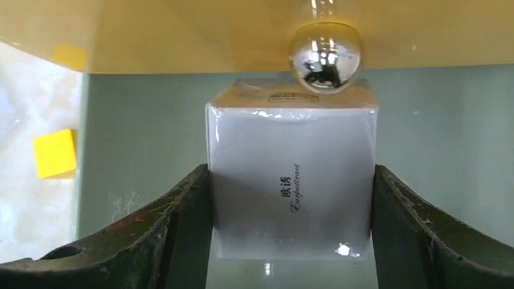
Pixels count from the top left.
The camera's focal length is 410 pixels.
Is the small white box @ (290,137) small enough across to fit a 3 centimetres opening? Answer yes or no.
no

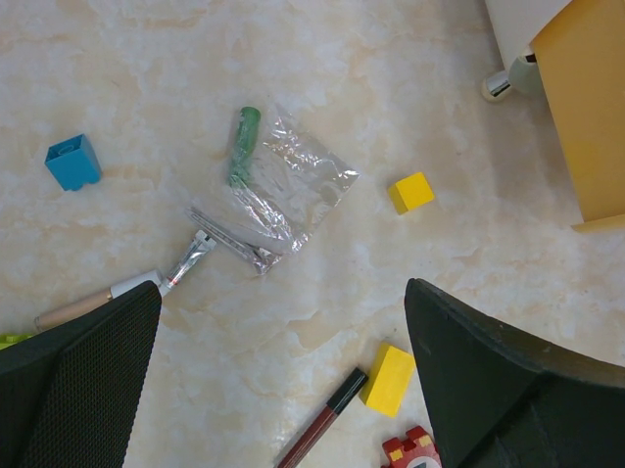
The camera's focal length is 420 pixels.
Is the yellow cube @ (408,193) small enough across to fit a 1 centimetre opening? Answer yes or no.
no

